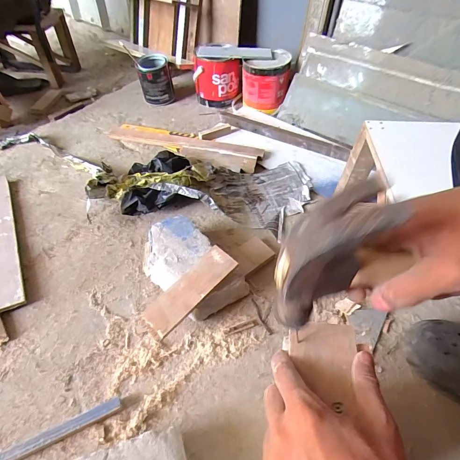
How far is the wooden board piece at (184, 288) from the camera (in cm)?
53.5
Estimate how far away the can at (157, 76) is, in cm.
105.0
